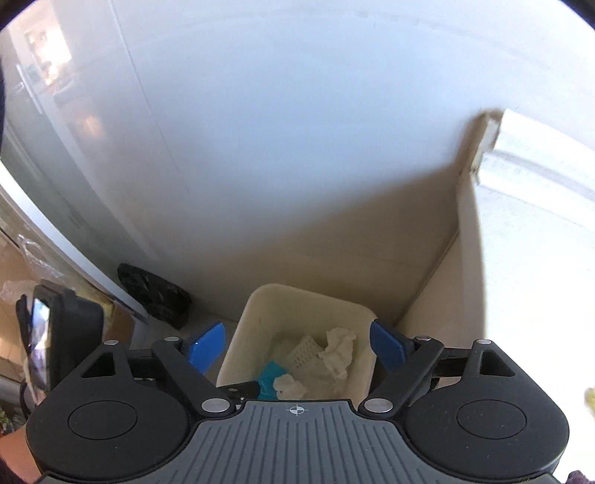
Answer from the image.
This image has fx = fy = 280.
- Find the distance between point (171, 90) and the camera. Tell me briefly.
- The camera is 22.4 centimeters from point (171, 90).
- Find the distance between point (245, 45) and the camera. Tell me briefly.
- The camera is 17.4 centimeters from point (245, 45).
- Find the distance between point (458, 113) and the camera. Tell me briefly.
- The camera is 17.0 centimeters from point (458, 113).
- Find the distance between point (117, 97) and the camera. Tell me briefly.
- The camera is 24.0 centimeters from point (117, 97).
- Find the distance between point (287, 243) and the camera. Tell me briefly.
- The camera is 38.9 centimeters from point (287, 243).
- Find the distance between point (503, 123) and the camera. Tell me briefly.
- The camera is 15.0 centimeters from point (503, 123).
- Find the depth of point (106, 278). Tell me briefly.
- Estimated at 69.2 centimeters.
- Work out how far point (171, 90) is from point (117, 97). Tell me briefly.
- Best guess: 9.4 centimeters.
